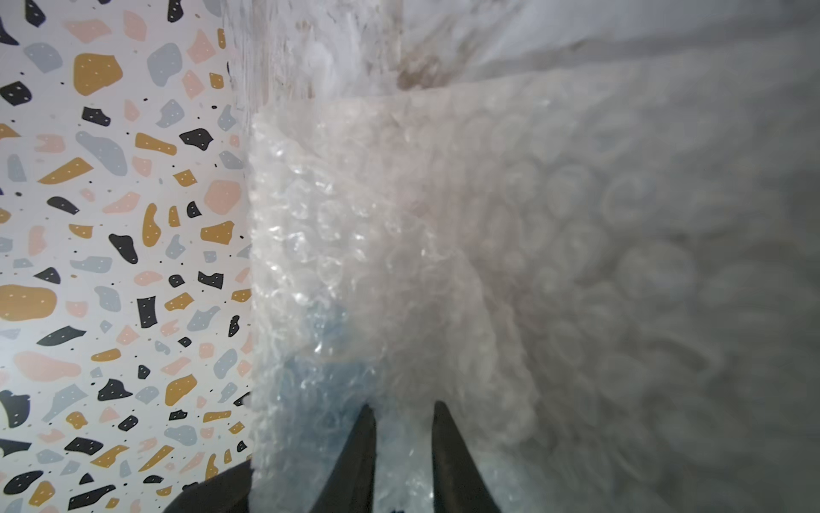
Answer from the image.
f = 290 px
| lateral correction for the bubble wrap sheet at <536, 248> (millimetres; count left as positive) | -33 |
